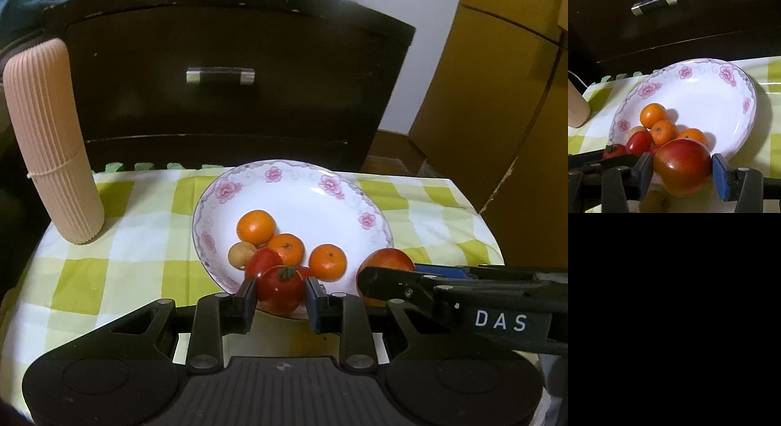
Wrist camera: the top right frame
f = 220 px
Tell me how wide the bigger red apple at column 683, row 166 is. Tell me briefly.
The bigger red apple at column 683, row 166 is approximately 3.5 centimetres in width.
depth from camera for the bigger red apple at column 683, row 166
Tell me briefly.
From the lens, the bigger red apple at column 683, row 166 is about 12.8 centimetres away.
